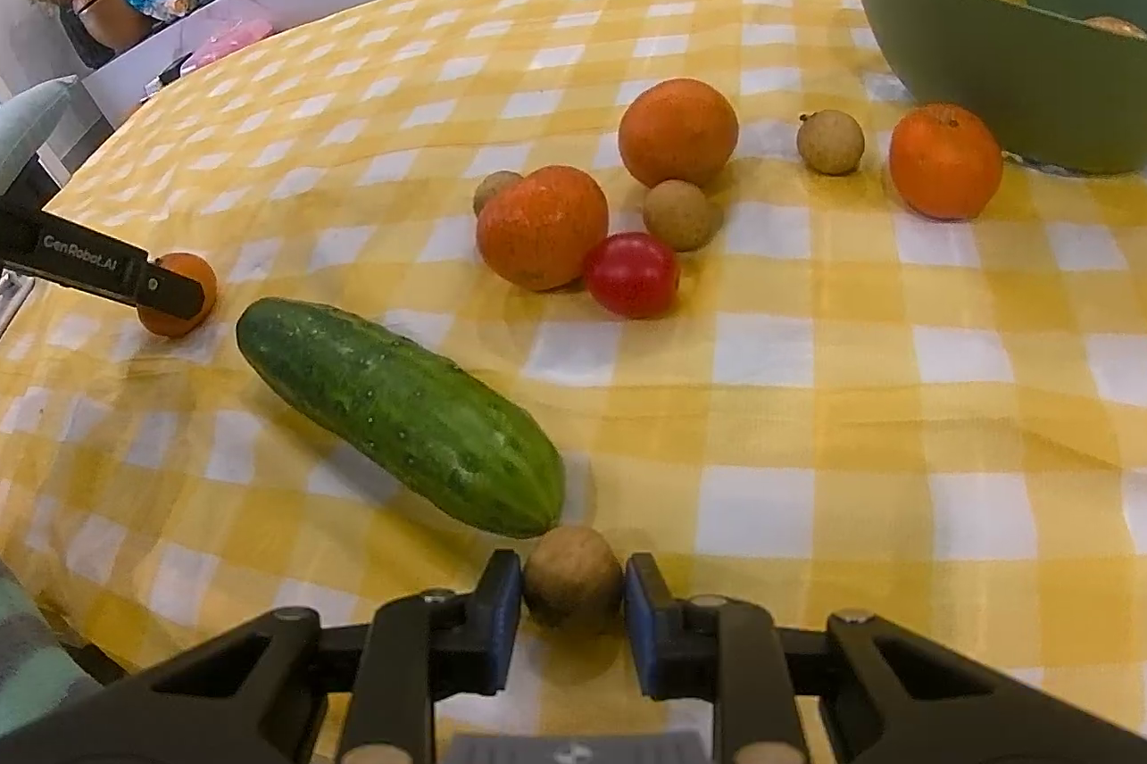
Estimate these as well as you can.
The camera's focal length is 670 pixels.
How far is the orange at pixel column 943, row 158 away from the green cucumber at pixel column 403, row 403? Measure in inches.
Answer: 7.5
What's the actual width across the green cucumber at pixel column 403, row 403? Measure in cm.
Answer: 3.6
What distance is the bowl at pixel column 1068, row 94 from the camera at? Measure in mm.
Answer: 166
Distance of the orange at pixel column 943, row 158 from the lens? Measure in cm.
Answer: 18.9
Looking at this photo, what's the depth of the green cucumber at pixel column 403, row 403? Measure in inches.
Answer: 7.0
